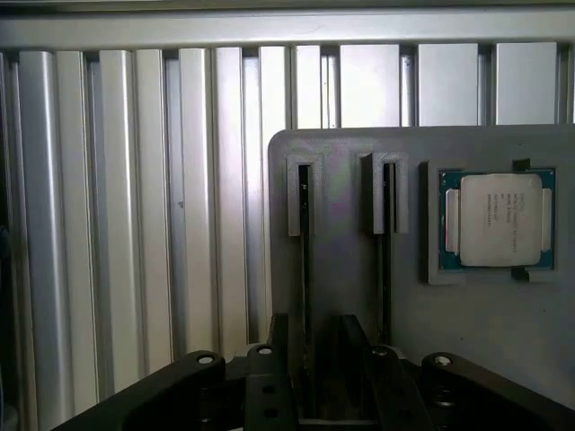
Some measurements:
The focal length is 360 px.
distance from camera to the processor chip located at 499,221? Give it in centimetres.
15.9 centimeters
is the grey holder located at 347,224 closer than 40 centimeters to the camera
Yep
What's the distance from my viewpoint to the ram located at 305,260? Give it in centimetres.
16.7 centimeters
Is distance camera to the surface at 292,36 smaller than 8.5 centimeters?
Nope
What distance is there between the processor chip located at 499,221 and the ram located at 305,260? Give it in centimetres.
9.0 centimeters
